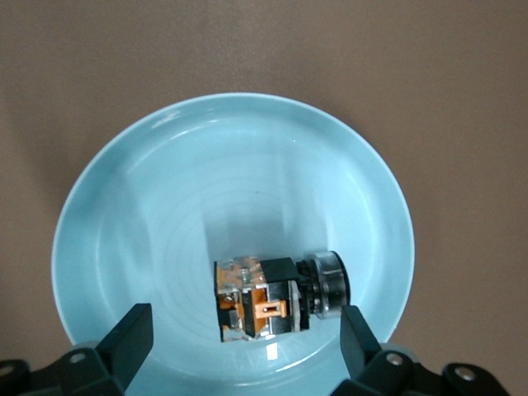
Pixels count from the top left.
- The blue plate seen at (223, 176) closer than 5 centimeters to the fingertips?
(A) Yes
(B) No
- B
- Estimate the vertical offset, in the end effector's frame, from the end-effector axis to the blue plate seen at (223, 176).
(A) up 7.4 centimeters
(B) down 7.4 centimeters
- A
